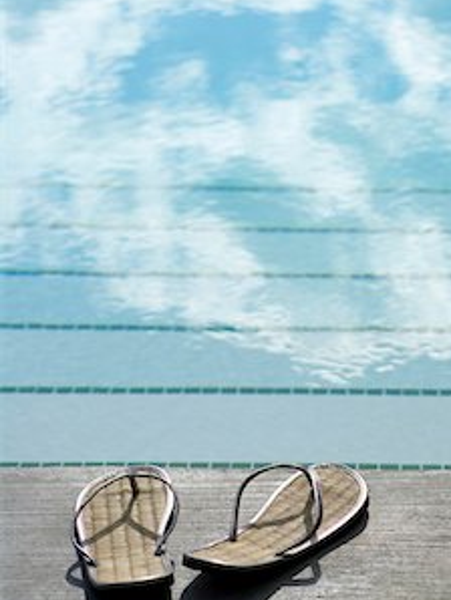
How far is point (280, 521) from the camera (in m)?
2.744
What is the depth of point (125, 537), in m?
2.734
